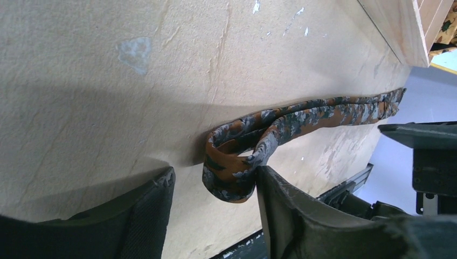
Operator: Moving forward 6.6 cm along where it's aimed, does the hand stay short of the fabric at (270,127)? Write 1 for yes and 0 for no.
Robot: 0
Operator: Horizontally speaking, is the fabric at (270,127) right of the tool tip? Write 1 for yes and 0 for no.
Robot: 1
